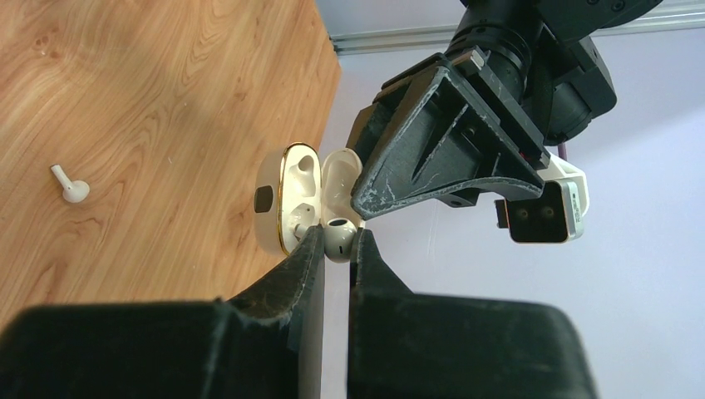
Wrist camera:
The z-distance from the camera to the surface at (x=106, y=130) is 12.0in.
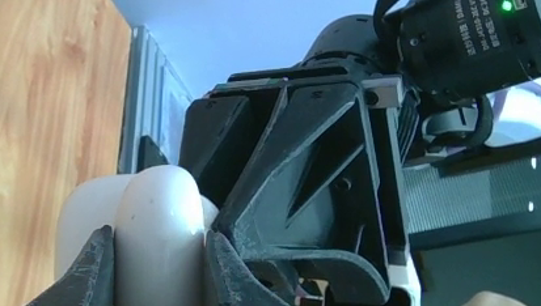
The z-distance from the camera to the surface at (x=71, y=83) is 24.1in.
